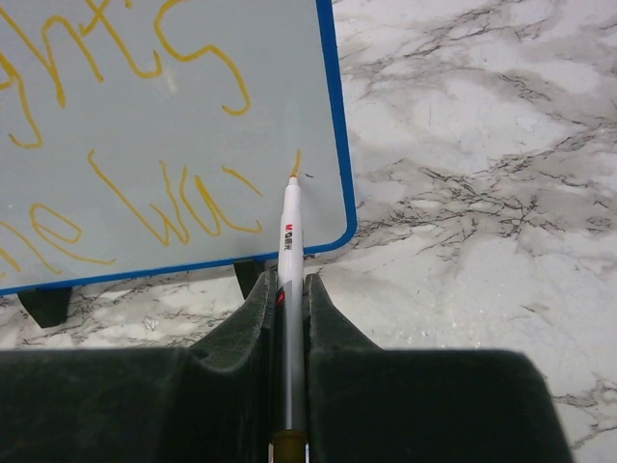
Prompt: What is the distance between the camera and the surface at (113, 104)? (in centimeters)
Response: 16.4

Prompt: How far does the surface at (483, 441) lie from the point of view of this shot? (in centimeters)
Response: 2.9

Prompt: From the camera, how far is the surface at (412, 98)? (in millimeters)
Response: 291

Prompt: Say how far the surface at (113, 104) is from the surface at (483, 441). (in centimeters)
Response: 18.4

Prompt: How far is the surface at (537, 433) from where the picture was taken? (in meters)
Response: 0.029

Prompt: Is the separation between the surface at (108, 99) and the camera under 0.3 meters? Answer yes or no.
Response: yes

